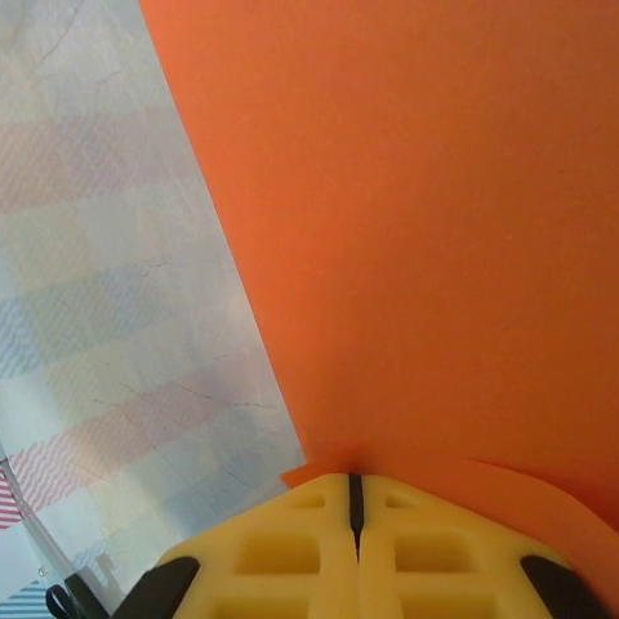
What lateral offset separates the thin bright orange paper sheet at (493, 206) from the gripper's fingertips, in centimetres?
1.5 centimeters to the right
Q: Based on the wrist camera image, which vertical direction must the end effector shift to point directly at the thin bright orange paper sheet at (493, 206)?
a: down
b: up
b
